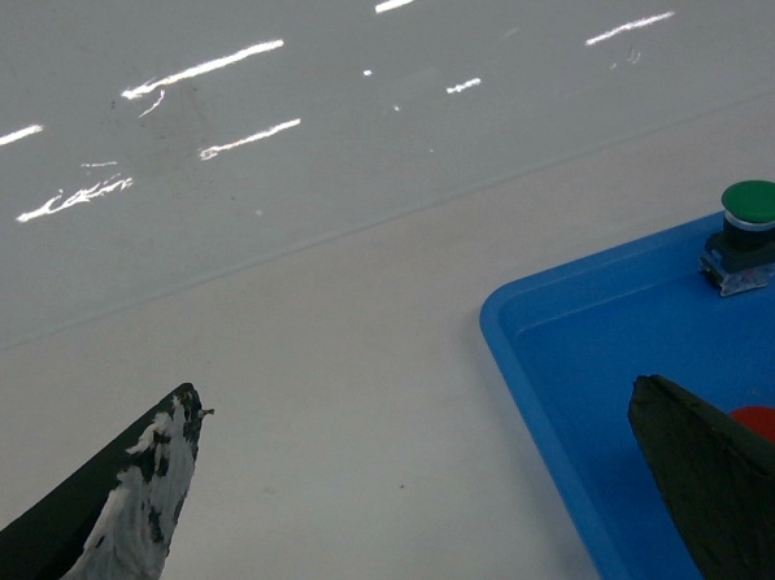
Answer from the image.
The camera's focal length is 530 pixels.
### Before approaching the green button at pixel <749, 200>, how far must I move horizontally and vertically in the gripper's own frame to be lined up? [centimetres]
right 22.4 cm and down 5.0 cm

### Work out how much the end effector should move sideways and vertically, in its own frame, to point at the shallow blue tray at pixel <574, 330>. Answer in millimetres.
right 136 mm and down 151 mm

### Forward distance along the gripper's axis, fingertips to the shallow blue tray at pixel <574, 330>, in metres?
approximately 0.232 m

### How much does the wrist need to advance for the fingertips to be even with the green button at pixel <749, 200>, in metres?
approximately 0.228 m

